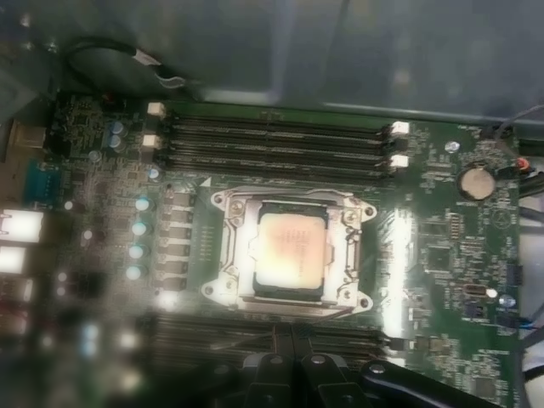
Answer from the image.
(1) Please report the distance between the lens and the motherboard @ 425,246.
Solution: 21.2cm.
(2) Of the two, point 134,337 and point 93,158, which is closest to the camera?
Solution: Point 134,337.
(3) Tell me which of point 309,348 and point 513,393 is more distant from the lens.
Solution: Point 513,393.
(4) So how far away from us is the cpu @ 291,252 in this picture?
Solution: 20.3cm.
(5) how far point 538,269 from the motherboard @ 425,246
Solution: 8.5cm.
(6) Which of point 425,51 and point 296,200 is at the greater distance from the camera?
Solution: Point 296,200.
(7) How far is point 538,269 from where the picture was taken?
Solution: 22.5cm.
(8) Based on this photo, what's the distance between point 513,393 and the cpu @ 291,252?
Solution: 16.0cm.
